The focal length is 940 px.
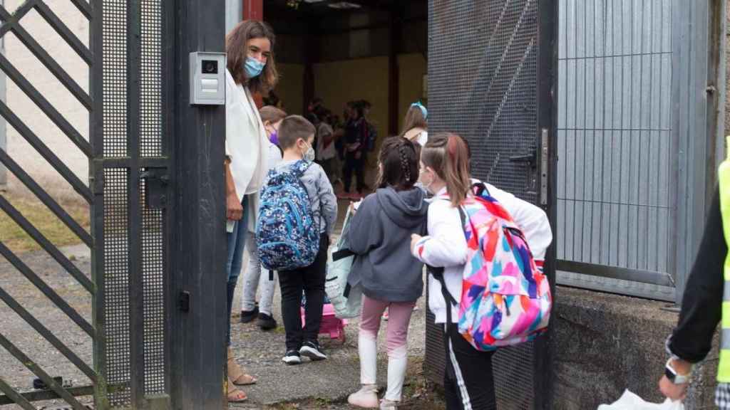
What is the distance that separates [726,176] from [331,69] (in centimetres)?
2192

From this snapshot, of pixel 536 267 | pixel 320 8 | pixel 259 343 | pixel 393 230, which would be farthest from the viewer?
pixel 320 8

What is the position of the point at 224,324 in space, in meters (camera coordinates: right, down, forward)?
(-0.68, 0.58, 4.55)

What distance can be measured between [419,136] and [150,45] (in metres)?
3.72

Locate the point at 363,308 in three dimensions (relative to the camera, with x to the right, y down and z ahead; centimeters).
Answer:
(-1, 58, 526)

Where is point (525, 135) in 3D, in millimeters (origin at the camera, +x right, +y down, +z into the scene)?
(760, -329, 4445)

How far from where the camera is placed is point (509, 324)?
12.2 ft

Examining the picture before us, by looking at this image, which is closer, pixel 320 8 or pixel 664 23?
pixel 664 23

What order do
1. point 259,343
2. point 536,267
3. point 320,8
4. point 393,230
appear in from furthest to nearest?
point 320,8
point 259,343
point 393,230
point 536,267

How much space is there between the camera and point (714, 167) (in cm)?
420

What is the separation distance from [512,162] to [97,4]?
81.3 inches

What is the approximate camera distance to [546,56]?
4293 mm

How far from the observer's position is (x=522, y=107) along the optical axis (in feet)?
14.6

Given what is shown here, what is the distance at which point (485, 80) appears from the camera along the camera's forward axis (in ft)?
15.8

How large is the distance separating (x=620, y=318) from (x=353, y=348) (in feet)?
7.97

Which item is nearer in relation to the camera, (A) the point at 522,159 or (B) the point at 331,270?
(A) the point at 522,159

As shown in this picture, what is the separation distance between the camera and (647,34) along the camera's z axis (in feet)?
14.9

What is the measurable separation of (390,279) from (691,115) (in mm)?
1745

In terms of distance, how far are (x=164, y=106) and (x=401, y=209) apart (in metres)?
1.36

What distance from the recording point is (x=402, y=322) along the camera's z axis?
5.13m

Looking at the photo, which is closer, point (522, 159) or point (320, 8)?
point (522, 159)

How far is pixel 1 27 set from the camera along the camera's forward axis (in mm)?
4043

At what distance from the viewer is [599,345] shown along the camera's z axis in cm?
452
